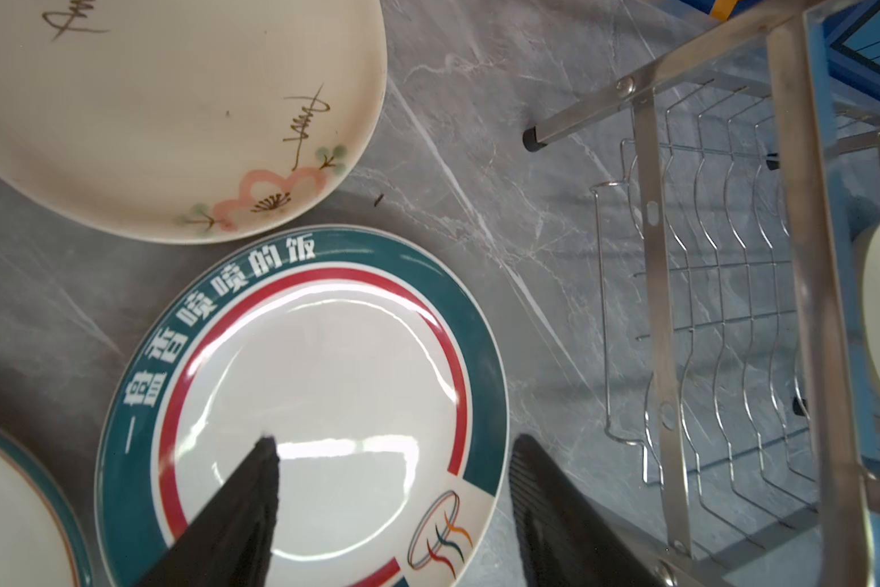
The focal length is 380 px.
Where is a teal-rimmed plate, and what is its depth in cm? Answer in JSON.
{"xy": [314, 377], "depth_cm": 21.0}
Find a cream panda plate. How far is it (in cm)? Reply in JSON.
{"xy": [131, 65], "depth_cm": 18.5}
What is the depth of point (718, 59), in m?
0.17
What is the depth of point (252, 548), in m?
0.08
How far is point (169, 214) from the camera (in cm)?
17.7
